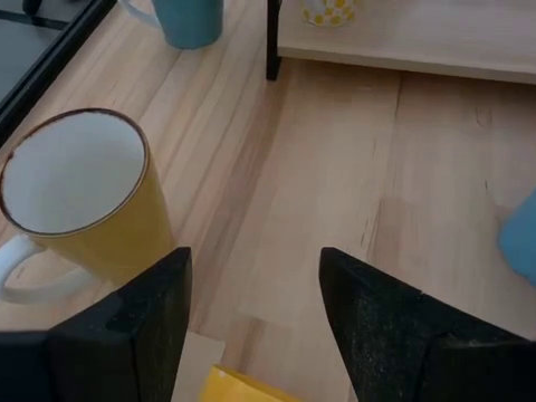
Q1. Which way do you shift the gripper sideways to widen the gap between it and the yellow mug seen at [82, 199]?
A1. Right

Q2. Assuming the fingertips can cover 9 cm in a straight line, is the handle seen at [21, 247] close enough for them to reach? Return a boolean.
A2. False

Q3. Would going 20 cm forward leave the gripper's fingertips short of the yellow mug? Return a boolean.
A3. False

